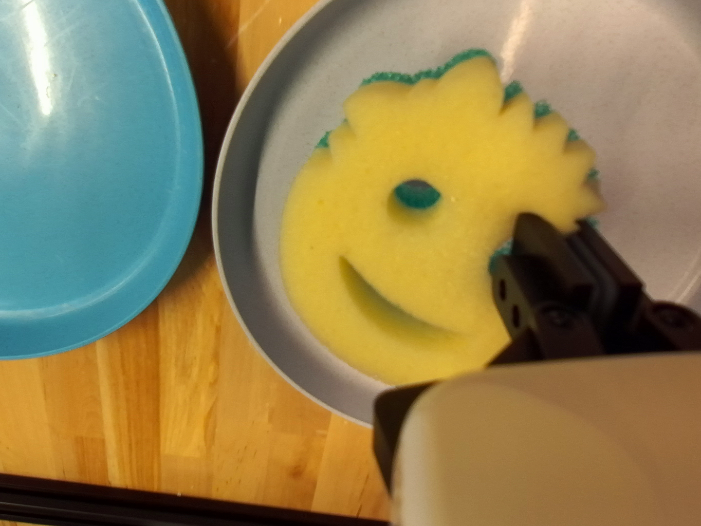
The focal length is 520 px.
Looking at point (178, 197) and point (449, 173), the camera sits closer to point (449, 173).
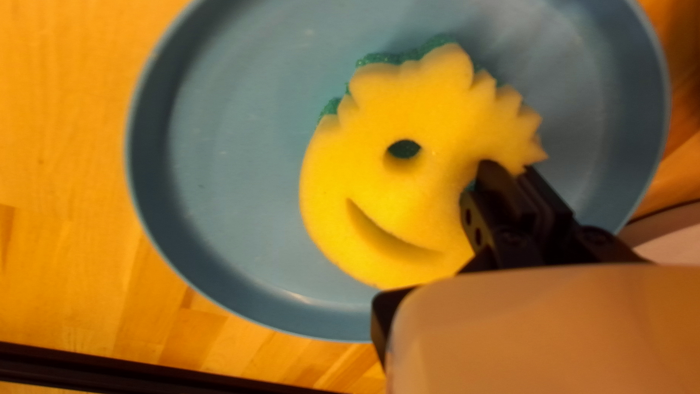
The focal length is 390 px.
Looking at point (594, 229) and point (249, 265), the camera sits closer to point (594, 229).
